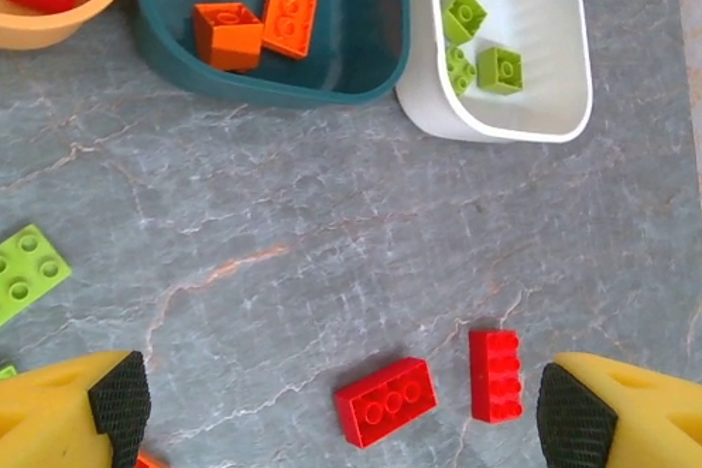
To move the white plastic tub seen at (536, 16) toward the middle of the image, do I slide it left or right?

left

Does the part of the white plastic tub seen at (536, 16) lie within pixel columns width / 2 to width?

yes

